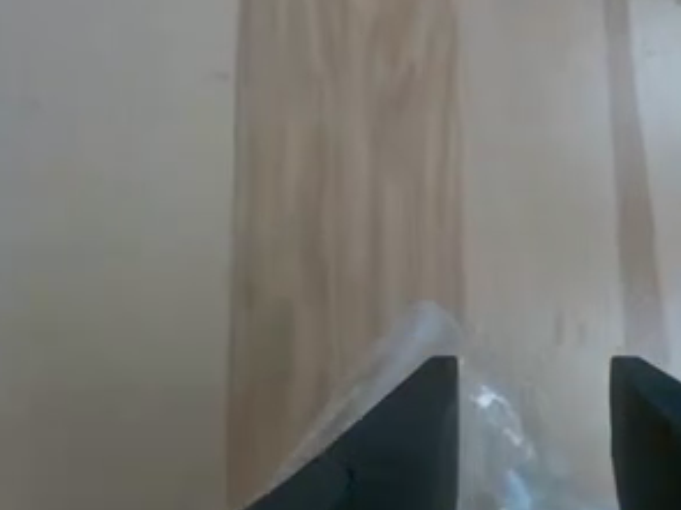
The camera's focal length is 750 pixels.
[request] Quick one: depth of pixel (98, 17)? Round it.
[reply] 0.12 metres, roughly.
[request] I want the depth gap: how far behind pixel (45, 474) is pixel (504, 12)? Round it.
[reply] 0.05 metres behind.
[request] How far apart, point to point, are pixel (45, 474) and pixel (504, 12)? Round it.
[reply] It comes to 0.12 metres.
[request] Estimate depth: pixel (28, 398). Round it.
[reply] 0.11 metres from the camera.
